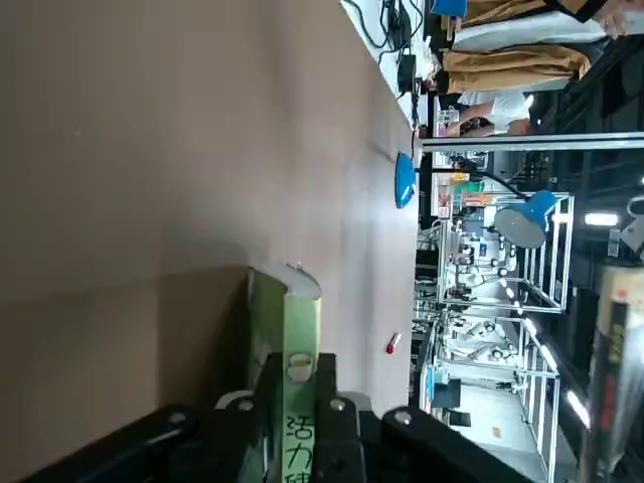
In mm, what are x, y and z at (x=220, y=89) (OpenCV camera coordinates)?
(-67, -103, 252)

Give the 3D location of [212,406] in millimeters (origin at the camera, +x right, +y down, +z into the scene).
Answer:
(-74, 106, 259)

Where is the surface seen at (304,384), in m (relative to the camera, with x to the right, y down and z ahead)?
(-0.007, 0.049, 0.138)

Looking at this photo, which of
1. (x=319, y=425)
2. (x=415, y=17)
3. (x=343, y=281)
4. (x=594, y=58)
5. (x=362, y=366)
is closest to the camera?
(x=319, y=425)

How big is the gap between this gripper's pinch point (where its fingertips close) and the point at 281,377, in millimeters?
22

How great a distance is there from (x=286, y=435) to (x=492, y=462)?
0.238ft

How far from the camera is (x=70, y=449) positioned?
6.44 inches

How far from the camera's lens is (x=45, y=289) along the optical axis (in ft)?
0.496

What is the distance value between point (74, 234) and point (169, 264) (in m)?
0.059

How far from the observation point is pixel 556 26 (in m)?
1.459

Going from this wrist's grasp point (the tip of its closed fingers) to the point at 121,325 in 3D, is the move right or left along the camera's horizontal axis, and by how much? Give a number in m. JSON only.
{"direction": "left", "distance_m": 0.089}

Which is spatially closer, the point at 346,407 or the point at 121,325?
the point at 346,407

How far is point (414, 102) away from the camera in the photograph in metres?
1.133

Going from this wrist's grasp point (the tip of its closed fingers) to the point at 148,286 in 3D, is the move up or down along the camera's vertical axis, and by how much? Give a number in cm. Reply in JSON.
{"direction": "up", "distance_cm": 3.0}

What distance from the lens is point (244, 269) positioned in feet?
0.952

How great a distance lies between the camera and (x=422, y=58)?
3.380 ft

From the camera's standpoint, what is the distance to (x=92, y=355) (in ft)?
0.562

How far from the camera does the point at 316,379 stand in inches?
5.02

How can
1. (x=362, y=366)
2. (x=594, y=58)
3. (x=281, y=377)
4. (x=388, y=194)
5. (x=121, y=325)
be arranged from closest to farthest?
(x=281, y=377) → (x=121, y=325) → (x=362, y=366) → (x=388, y=194) → (x=594, y=58)

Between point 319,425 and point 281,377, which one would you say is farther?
point 281,377

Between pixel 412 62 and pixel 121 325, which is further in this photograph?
pixel 412 62

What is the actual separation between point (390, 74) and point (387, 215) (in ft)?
0.958

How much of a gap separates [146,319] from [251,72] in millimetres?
190

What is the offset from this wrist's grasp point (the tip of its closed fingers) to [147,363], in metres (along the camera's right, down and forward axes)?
(-0.083, 0.010, 0.046)

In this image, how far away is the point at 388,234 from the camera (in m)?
0.859

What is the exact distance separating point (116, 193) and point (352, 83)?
429 millimetres

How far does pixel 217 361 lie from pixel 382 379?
27.12 inches
